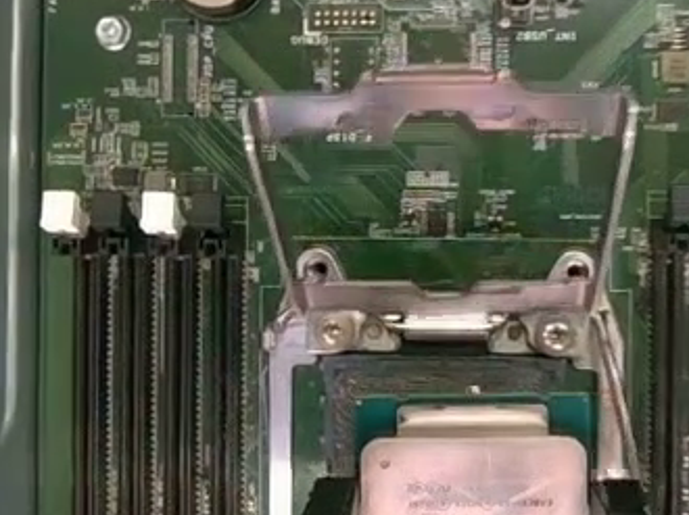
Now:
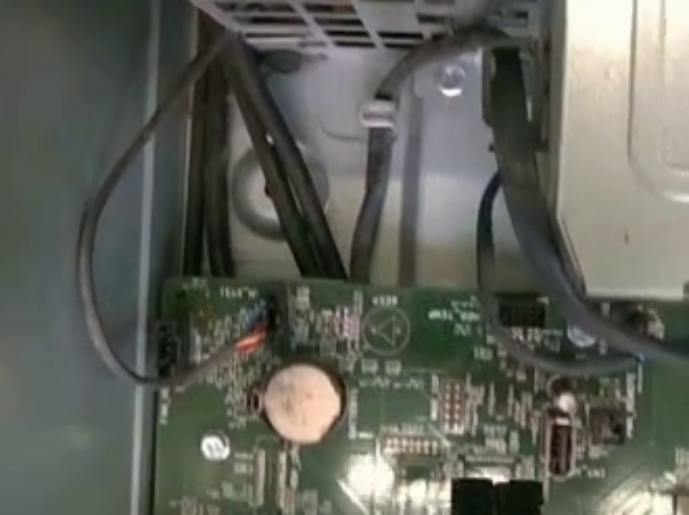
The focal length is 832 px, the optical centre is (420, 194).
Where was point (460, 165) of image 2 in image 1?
out of view
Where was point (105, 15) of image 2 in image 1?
out of view
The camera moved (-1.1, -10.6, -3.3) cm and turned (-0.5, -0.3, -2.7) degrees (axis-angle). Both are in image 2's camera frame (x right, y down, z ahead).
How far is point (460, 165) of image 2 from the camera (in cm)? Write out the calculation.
Match in image 1: out of view, so can't triangulate
Depth ≈ 22.7 cm
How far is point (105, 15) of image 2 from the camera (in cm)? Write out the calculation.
Match in image 1: out of view, so can't triangulate
Depth ≈ 19.4 cm
